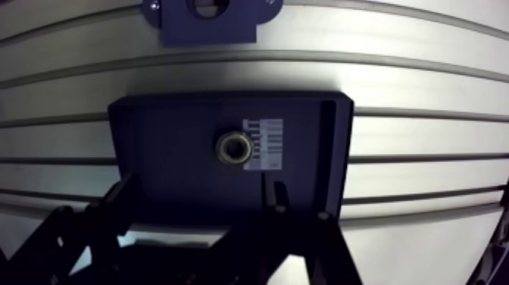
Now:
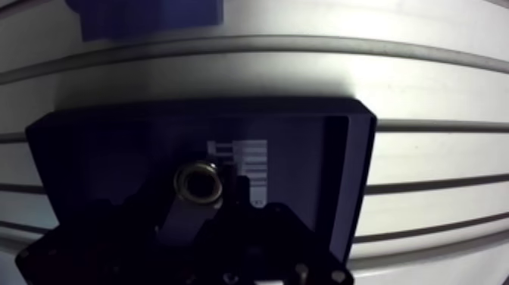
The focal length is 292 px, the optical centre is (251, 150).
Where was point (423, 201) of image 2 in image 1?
[397, 171]
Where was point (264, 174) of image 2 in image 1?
[280, 144]
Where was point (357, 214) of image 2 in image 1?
[344, 171]
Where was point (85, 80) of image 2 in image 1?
[154, 74]
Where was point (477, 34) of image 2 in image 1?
[432, 47]
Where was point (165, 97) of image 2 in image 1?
[214, 88]
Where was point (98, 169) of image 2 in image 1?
[157, 140]
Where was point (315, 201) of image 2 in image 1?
[315, 165]
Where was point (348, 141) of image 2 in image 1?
[336, 118]
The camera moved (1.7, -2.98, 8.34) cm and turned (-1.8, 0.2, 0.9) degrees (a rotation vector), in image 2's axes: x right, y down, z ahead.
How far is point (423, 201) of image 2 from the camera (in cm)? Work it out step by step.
Same point in image 1: (397, 171)
Lens distortion: too large to triangulate
Estimated depth ≈ 20.3 cm
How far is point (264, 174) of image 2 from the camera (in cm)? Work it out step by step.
Same point in image 1: (280, 144)
Lens distortion: small
Without the rotation = (280, 144) rotated by (1.8, -0.2, -0.9) degrees = (279, 134)
Disparity in y = 134 - 174 = -40 px
Pixels from centre = 134 - 150 = -16 px
Depth = (focal length * move down - pixels from centre * move ahead) / disparity = (292 * (-2.98) - (-16) * 8.34) / (-40) = (-870.16 - (-133.44)) / (-40) = -736.72 / (-40) = 18.4 cm
